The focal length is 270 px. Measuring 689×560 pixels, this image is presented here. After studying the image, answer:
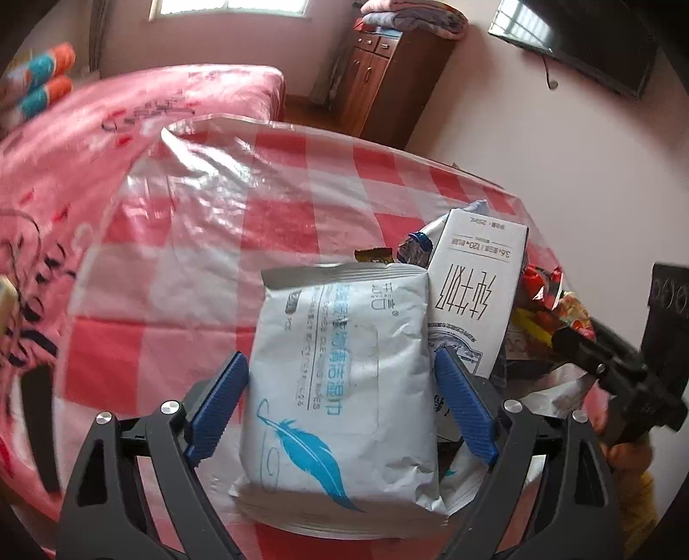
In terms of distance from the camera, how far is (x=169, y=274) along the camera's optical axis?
0.142 m

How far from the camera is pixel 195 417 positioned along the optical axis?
0.065 meters

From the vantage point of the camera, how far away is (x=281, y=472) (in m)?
0.075

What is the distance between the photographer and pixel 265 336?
4.67 inches

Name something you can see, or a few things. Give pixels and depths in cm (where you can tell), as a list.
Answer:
- television (581,47)
- red-and-white checked table (301,202): 21.6 cm
- white milk carton (478,293): 12.2 cm

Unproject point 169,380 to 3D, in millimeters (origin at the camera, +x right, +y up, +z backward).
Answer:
(-90, -52, -110)

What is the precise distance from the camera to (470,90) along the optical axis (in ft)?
2.910

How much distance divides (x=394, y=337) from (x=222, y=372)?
72 mm

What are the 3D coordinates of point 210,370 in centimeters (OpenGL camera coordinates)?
(-6.9, -4.7, -12.2)

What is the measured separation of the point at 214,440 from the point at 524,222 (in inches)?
19.11

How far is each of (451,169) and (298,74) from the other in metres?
2.256

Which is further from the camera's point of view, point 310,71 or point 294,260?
point 310,71

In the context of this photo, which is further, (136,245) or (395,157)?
(395,157)

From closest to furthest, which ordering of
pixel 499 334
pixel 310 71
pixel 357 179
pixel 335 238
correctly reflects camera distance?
pixel 499 334, pixel 335 238, pixel 357 179, pixel 310 71

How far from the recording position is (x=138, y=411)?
0.094m

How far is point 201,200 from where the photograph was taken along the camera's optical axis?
184mm

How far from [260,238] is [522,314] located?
0.618 feet

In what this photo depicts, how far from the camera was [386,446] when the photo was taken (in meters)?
0.079
